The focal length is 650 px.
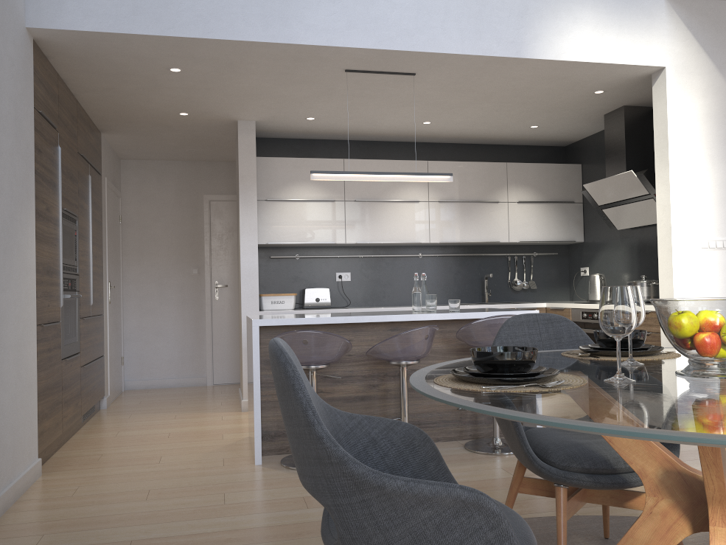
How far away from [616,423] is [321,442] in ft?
1.75

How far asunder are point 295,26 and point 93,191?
259 cm

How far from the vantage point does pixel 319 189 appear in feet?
19.9

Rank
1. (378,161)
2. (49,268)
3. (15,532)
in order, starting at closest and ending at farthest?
1. (15,532)
2. (49,268)
3. (378,161)

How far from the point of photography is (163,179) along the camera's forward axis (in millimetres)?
7234

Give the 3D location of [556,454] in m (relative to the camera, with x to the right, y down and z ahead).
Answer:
(0.62, 0.58, 2.07)

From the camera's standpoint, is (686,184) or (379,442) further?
(686,184)

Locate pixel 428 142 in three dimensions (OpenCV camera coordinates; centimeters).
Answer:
(67, -132, 665)

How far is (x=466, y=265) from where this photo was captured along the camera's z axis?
6692 mm

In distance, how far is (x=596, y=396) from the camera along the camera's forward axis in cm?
130

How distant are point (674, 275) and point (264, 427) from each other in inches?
116

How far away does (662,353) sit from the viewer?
2.07m

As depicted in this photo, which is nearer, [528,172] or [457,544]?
[457,544]

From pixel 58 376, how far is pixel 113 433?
808 millimetres

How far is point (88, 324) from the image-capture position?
522 cm

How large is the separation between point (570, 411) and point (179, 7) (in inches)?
138

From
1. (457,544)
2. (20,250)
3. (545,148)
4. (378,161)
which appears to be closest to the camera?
(457,544)

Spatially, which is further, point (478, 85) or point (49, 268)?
point (478, 85)

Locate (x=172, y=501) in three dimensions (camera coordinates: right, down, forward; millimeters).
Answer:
(-926, 1112, 3172)

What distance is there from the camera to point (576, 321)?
225 inches

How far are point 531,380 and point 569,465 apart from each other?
75cm

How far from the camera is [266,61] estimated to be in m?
4.24

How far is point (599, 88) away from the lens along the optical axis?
4959mm
